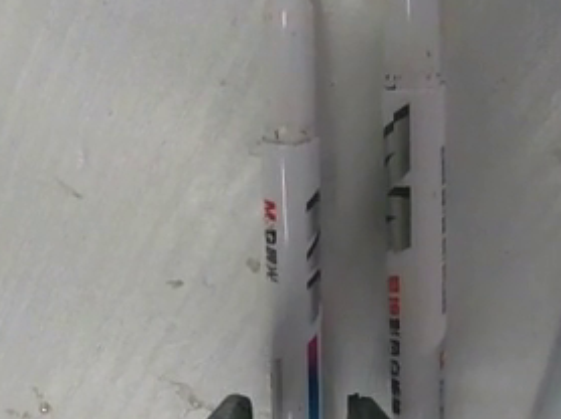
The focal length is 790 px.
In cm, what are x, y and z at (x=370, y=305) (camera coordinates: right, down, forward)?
(1.7, 1.8, 14.6)

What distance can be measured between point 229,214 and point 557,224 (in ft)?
0.192

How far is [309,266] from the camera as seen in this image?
14.1 cm

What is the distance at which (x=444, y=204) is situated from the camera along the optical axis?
0.135 m

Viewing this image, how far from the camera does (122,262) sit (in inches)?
6.11

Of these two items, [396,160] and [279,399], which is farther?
[279,399]

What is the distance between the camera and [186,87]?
14.0cm

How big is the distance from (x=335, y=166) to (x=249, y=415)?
4.6cm

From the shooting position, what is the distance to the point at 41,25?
141mm

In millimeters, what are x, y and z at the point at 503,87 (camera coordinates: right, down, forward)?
(36, -19, 129)

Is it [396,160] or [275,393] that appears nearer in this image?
[396,160]

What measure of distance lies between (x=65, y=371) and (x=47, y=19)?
0.073 metres

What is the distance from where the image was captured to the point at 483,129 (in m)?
0.131

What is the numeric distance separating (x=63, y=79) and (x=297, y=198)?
47 mm

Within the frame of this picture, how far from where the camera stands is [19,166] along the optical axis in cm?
15.2

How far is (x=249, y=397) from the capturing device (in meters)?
0.151

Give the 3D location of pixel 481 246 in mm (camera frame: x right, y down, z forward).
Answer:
(36, 7, 138)

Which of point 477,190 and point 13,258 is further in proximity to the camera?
point 13,258

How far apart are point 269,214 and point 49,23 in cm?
5.0

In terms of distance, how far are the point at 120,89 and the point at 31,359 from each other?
0.065 m

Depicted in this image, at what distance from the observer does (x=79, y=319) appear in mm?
162
